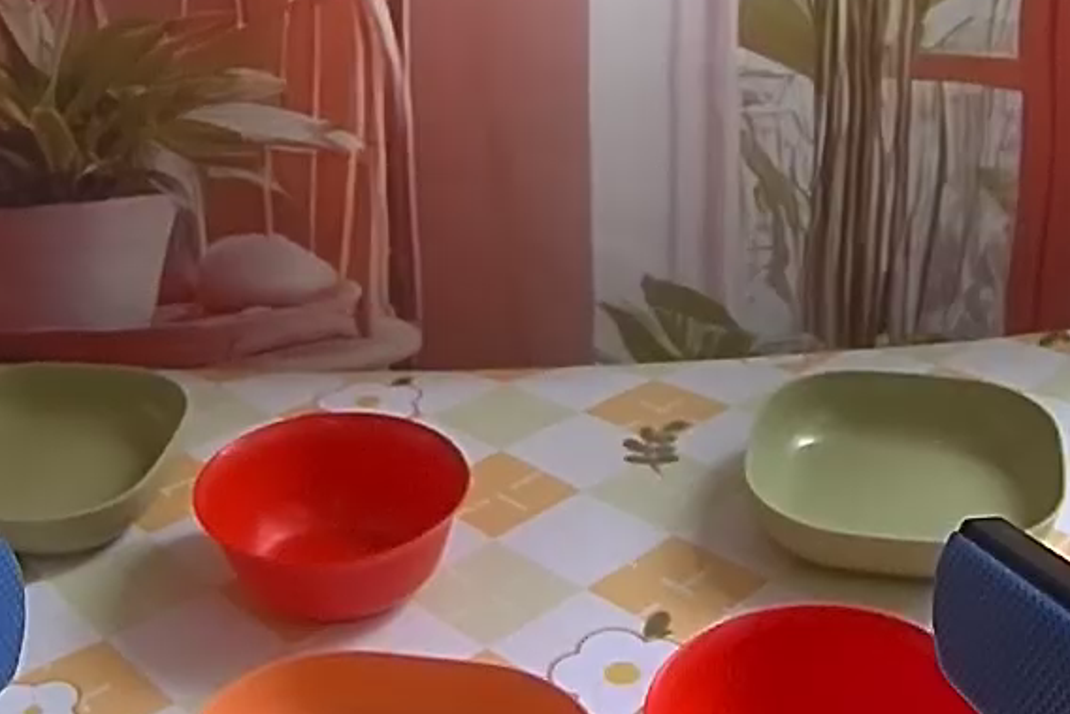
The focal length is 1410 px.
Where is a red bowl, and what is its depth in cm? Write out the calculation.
Location: (328, 515)
Edge pixels: (196, 515), (453, 515)
Apparent span = 453 − 196 = 257 px
Actual span ≈ 11.3 cm
Distance = focal length × actual span / apparent span = 1410 × 11.3 / 257 = 62.0 cm
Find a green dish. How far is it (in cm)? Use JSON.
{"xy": [46, 454], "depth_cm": 71.0}
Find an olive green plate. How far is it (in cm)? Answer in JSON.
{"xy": [861, 464], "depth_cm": 67.2}
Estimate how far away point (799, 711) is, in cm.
49.1
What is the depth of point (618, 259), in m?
0.92
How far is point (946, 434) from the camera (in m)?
0.68
